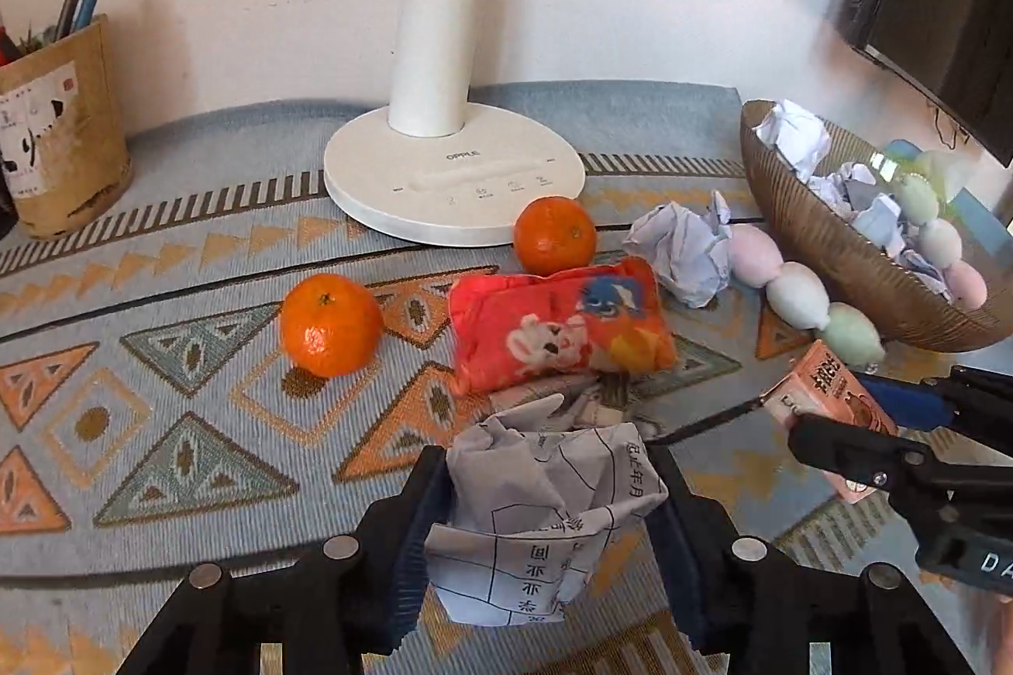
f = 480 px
| the white desk lamp seen at [428, 168] distance to camera | 247 mm. |
| the red snack packet seen at [518, 329] overall length | 79 mm. |
